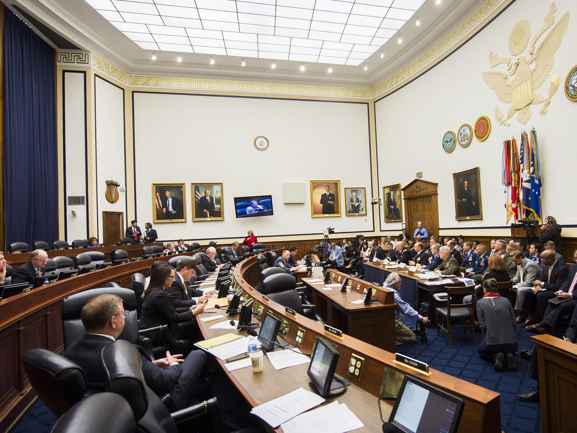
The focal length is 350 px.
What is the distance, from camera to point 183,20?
1092cm

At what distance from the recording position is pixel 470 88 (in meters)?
9.78

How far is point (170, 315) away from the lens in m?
3.51

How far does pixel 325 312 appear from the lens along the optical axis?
230 inches

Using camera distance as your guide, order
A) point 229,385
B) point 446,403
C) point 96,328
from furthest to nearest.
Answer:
point 229,385 → point 96,328 → point 446,403

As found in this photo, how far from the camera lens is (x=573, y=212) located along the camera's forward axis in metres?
6.88

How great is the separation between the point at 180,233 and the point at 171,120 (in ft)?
14.4

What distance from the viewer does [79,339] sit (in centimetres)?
203

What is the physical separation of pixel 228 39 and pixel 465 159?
877cm

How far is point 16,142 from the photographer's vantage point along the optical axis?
32.8 feet

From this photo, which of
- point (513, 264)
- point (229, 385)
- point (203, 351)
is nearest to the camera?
point (203, 351)

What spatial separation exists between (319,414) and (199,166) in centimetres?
1309

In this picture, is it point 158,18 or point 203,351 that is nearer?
point 203,351

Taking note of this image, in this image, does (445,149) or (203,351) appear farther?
(445,149)

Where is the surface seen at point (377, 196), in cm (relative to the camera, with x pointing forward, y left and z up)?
(1490, -391, 87)

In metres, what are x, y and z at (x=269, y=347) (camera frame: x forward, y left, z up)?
(2.62, 0.13, -0.99)

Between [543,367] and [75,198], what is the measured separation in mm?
12452

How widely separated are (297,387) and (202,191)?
12440 millimetres

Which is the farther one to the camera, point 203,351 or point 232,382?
point 203,351

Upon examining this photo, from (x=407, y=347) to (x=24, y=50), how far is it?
1242cm

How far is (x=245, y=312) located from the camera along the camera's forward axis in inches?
127

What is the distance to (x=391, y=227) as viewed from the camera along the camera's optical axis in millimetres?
13938

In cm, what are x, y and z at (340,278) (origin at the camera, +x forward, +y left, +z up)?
(597, -91, -107)
